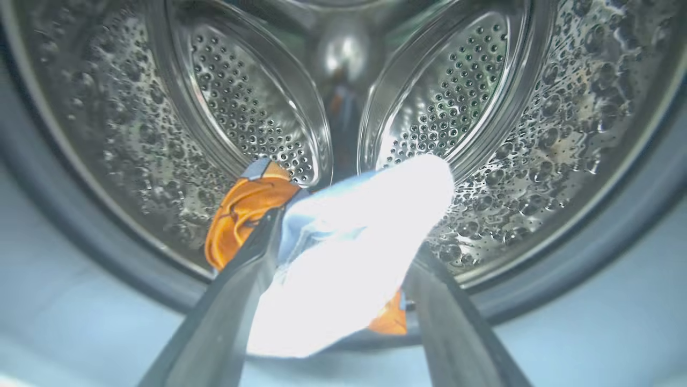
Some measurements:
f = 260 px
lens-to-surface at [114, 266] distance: 0.159m
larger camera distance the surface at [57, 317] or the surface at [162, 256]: The surface at [162, 256]
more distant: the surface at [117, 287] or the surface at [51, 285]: The surface at [117, 287]
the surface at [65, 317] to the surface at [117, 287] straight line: 0.029m
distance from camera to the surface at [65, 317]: 0.126m
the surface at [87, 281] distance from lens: 0.143m
